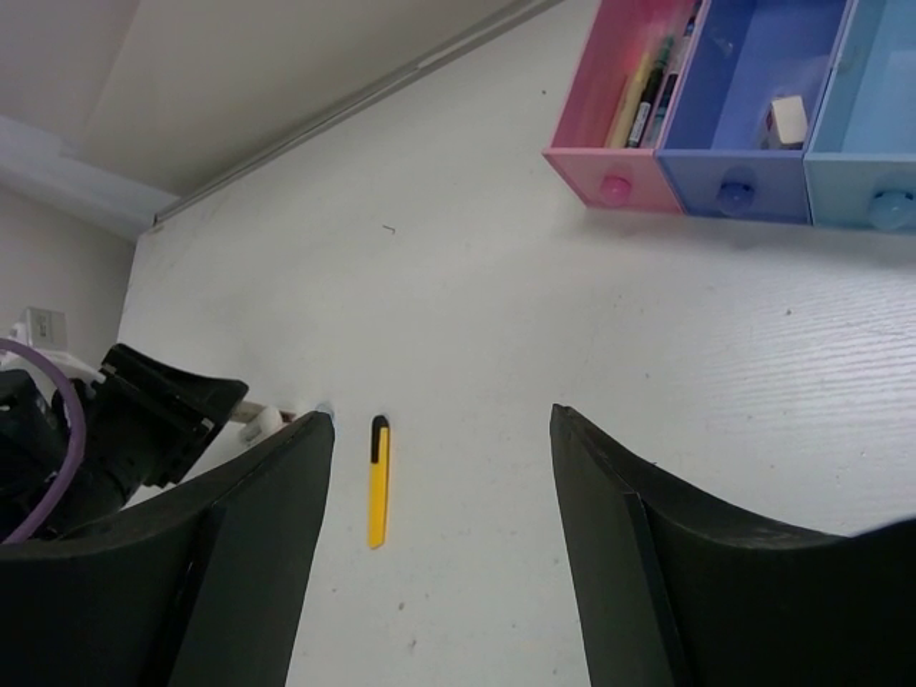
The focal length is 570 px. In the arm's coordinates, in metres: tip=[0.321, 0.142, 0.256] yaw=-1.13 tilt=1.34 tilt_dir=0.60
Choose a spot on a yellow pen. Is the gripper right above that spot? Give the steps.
Yellow pen: pixel (379, 425)
Where the gripper would land: (679, 511)
Error right in the image ≈ -0.221 m
Error up in the image ≈ 0.085 m
Image right, in the arm's axes = (cos(yaw), sin(yaw)) = (cos(-1.13), sin(-1.13)) = (0.427, -0.904)
Image up, in the arm's axes = (-sin(yaw), cos(yaw)) = (0.904, 0.427)
Move = error right × image right + error up × image up = -0.221 × (0.427, -0.904) + 0.085 × (0.904, 0.427) = (-0.018, 0.236) m
Goal = tip + move = (0.321, 0.142) + (-0.018, 0.236) = (0.303, 0.378) m
Distance to move = √((-0.018)² + 0.236²) = 0.237 m
Lined up (within 0.02 m)? 0.237 ≥ 0.02, so no
